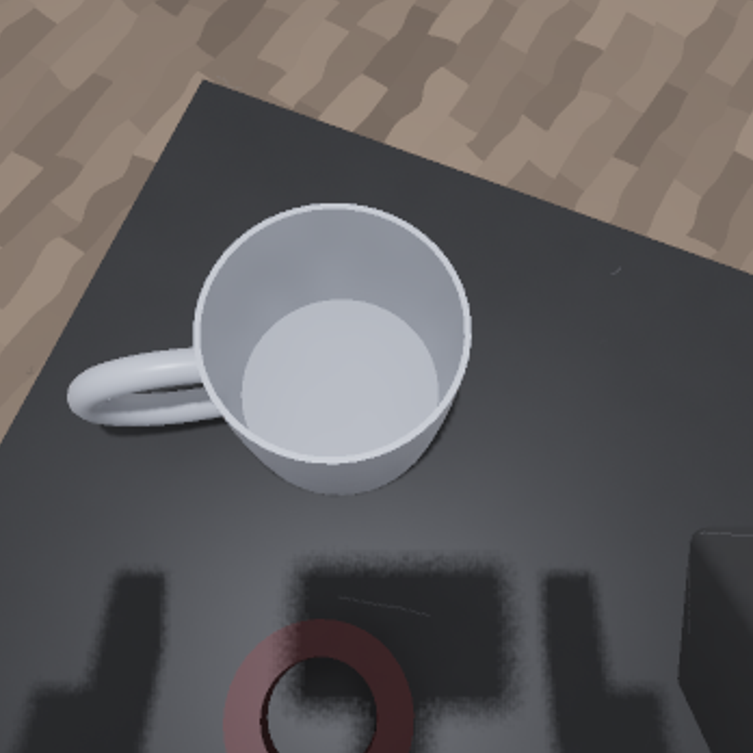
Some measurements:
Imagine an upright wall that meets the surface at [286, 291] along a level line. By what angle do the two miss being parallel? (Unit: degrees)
4
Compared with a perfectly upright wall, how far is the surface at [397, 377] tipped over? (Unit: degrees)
90
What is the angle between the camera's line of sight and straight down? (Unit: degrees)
17
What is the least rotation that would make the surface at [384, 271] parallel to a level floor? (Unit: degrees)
87
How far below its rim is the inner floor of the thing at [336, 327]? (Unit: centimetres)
5.9
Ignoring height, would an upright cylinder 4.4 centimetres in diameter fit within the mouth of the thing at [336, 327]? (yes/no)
yes
